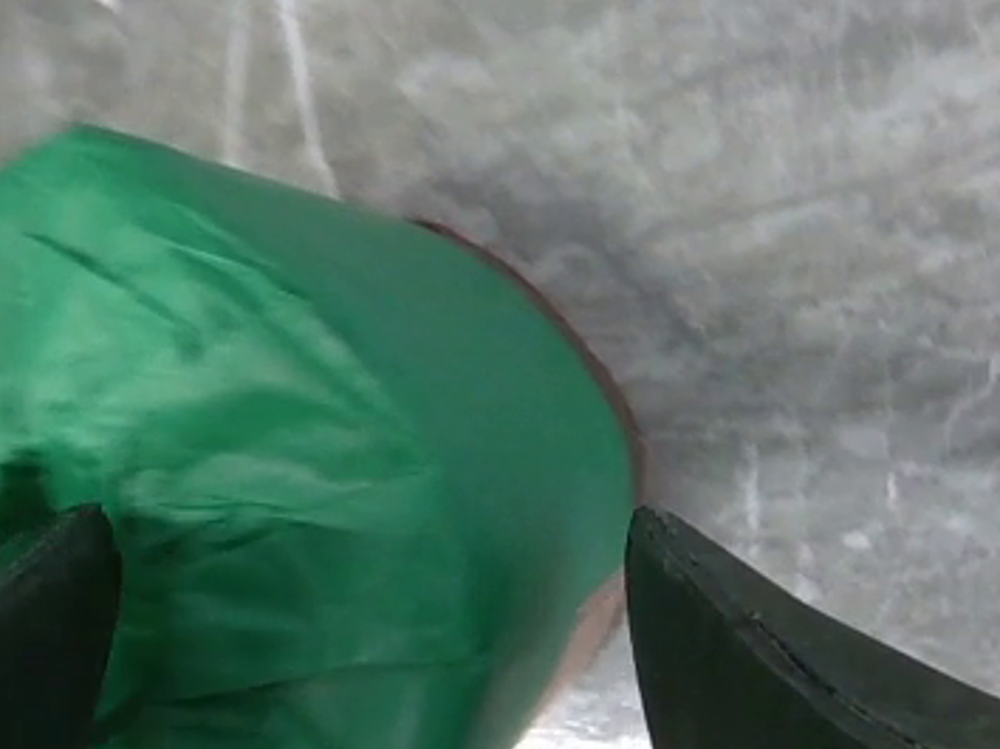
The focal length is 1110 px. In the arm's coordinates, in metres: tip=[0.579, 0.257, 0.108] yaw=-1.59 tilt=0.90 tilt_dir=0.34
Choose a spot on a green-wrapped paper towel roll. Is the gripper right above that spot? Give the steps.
Green-wrapped paper towel roll: pixel (348, 453)
Where the gripper would land: (366, 536)
Error right in the image ≈ 0.010 m
Error up in the image ≈ 0.014 m
Image right, in the arm's axes = (cos(yaw), sin(yaw)) = (cos(-1.59), sin(-1.59)) = (-0.019, -1.000)
Image up, in the arm's axes = (-sin(yaw), cos(yaw)) = (1.000, -0.019)
Move = error right × image right + error up × image up = 0.010 × (-0.019, -1.000) + 0.014 × (1.000, -0.019) = (0.014, -0.010) m
Goal = tip + move = (0.579, 0.257) + (0.014, -0.010) = (0.593, 0.247) m
Length of the move = √(0.014² + (-0.010)²) = 0.017 m
Lined up (within 0.02 m)? 0.017 < 0.02, so yes
